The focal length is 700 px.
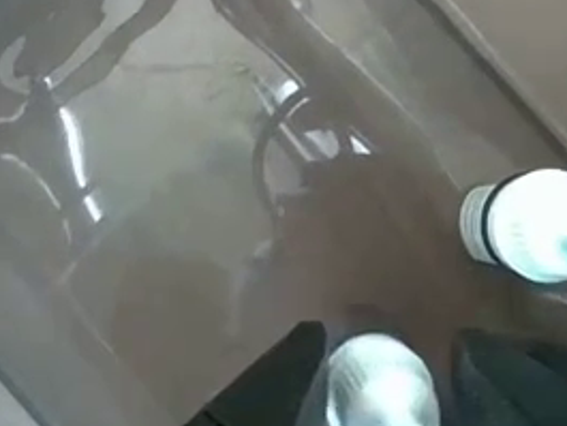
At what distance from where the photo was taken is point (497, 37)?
14.3 cm

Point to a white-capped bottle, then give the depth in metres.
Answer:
(384, 397), 0.101 metres

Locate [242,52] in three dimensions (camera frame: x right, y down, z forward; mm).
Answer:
(-8, -34, 148)

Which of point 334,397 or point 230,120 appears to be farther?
point 230,120

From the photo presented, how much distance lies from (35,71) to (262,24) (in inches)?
1.95

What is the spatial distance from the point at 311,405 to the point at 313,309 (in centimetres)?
6.2

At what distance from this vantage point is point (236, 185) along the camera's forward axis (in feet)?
0.48

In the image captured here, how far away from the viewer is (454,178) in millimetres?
143

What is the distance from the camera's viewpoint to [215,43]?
0.15 meters

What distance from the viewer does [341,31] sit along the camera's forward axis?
14.6cm

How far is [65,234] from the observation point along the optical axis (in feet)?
0.50

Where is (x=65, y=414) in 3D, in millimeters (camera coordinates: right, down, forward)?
(-47, 43, 151)

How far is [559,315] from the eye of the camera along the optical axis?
0.463 feet

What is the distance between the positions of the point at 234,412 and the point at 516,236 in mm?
53

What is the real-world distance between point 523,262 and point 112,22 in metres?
0.10

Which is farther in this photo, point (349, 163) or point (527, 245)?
point (349, 163)

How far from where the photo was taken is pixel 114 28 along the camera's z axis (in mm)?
151
